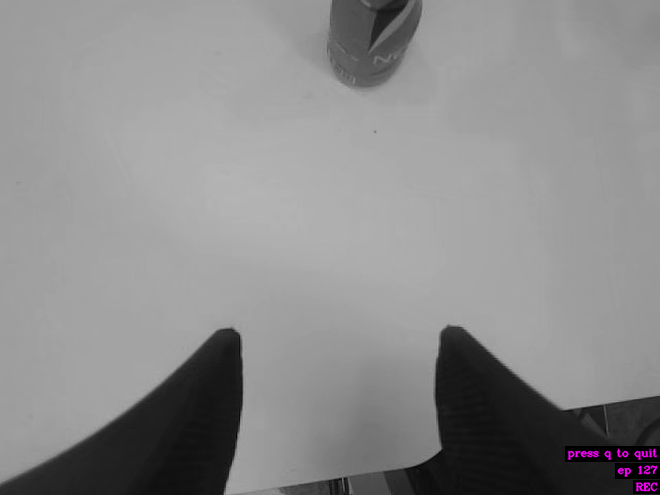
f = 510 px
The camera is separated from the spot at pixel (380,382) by 384 mm.
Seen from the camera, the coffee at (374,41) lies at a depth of 307 mm.
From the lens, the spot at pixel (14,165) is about 378 mm away.
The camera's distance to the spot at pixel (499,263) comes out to 390 mm.
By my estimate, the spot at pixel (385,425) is 383 mm from the camera.
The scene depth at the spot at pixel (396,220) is 388 mm.
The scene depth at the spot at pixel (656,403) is 1092 mm.
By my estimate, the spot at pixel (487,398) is 86 mm from the camera.
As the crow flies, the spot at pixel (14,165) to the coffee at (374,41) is 277 mm.
